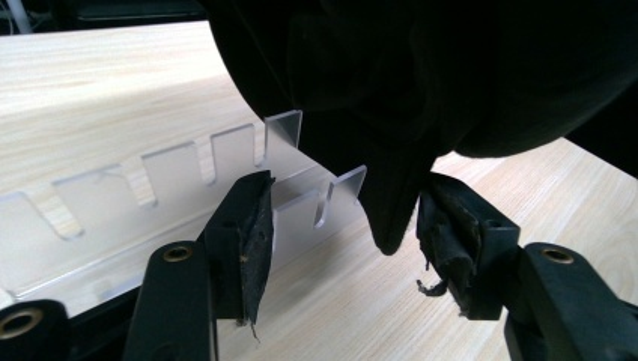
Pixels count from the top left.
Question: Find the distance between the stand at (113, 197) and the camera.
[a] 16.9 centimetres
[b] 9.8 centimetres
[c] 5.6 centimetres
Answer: a

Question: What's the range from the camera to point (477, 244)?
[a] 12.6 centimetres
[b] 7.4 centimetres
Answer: b

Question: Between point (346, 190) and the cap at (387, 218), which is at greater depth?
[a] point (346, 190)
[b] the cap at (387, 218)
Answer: a

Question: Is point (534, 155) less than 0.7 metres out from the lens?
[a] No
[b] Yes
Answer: b

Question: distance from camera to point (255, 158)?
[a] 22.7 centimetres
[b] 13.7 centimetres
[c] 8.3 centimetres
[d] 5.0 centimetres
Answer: a

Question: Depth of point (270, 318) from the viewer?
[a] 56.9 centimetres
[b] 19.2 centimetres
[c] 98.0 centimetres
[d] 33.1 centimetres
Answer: b

